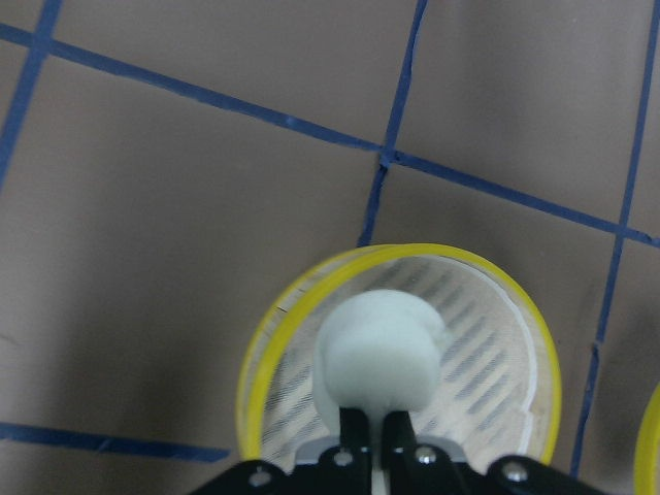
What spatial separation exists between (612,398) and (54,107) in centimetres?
50.3

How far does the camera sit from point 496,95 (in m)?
0.400

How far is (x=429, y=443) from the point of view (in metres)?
0.119

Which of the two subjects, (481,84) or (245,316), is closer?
(245,316)

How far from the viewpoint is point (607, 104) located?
1.431 ft

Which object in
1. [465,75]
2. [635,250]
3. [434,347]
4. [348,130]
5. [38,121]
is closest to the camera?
[434,347]

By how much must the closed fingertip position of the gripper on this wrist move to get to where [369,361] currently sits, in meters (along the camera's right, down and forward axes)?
(0.000, -0.020, 0.001)

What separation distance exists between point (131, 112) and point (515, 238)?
1.021ft

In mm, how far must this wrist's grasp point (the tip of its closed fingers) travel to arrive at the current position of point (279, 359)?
146

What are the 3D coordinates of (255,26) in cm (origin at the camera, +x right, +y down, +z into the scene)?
(-5.5, -15.9, 34.1)

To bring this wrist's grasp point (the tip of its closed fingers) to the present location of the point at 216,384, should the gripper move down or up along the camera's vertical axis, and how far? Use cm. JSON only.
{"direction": "down", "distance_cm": 3.5}

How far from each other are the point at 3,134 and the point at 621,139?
49.3 cm

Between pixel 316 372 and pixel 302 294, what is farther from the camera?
pixel 302 294

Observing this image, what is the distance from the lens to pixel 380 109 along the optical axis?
0.368 m

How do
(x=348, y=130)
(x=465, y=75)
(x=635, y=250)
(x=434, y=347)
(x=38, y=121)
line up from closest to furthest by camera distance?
(x=434, y=347), (x=38, y=121), (x=348, y=130), (x=465, y=75), (x=635, y=250)

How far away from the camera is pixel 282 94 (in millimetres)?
346

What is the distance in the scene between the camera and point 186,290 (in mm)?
324

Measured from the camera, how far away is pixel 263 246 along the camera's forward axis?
340 mm

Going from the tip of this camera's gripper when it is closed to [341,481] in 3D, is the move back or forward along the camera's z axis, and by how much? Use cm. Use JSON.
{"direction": "back", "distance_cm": 5.4}

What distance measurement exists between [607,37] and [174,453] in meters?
0.502

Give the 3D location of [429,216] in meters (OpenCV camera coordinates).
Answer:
(0.077, -0.027, 0.380)

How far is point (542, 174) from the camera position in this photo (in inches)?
16.28

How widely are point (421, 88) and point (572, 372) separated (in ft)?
0.913

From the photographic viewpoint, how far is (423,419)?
319 mm

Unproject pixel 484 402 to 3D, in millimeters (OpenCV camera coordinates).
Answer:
(101, 102, 319)

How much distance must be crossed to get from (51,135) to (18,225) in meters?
0.060

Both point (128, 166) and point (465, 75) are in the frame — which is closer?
point (128, 166)
